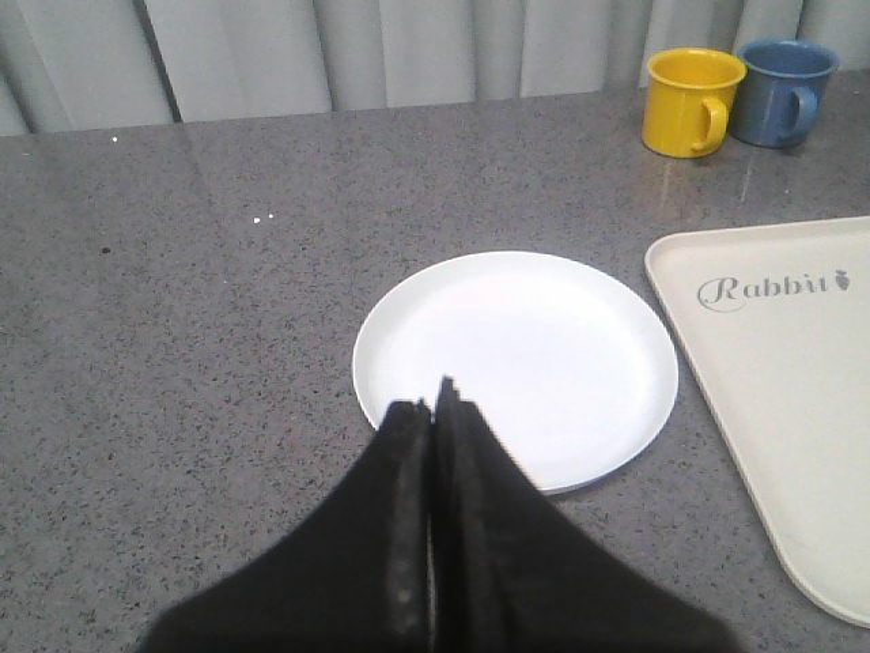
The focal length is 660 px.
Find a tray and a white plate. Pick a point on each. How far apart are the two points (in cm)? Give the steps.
Tray: at (766, 302), depth ~ 42.4 cm
White plate: at (560, 354), depth ~ 40.9 cm
Offset in the image plane ~ 13.6 cm
Depth offset = 42.4 - 40.9 = 1.5 cm
Straight-line distance = sqrt(offset in the image plane**2 + depth offset**2) = sqrt(13.6**2 + 1.5**2) = 13.7 cm
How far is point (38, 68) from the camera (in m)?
0.641
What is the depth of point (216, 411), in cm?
39.1
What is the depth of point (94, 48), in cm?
61.9
